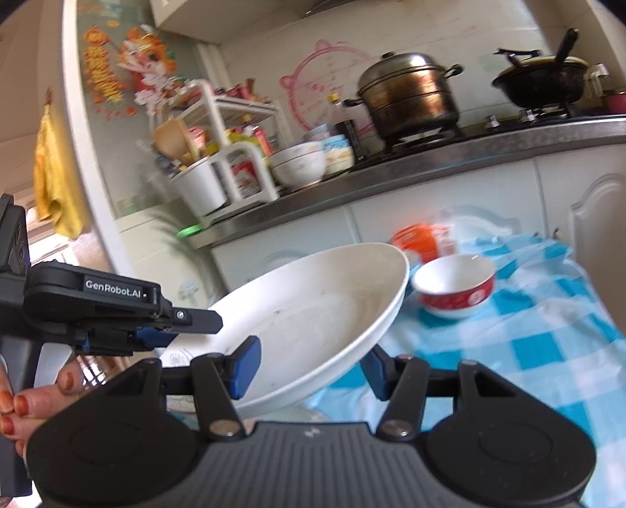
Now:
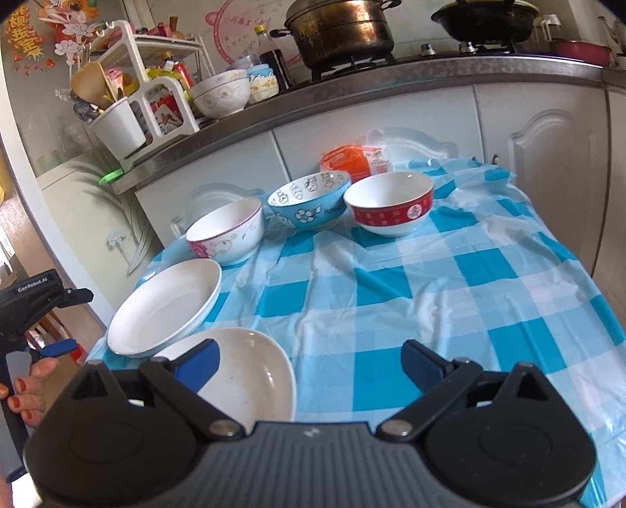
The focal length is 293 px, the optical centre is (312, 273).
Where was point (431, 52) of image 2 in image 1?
[494, 124]
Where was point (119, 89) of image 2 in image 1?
[200, 149]
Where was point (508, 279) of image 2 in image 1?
[558, 363]
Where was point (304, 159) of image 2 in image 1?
[377, 234]
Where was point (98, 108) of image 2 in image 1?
[179, 165]
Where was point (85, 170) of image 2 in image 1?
[164, 220]
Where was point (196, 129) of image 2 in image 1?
[275, 197]
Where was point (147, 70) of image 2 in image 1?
[227, 133]
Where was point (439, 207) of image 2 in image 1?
[500, 290]
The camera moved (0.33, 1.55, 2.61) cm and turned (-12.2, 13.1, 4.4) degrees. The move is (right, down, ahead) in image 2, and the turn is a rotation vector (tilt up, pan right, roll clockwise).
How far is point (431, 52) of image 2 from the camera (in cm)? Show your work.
Same point in image 1: (494, 124)
Lens distortion: too large to triangulate
Depth by eye ≈ 43.3 cm
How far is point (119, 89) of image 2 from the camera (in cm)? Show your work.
Same point in image 1: (200, 149)
Lens distortion: too large to triangulate
Depth by eye ≈ 42.2 cm
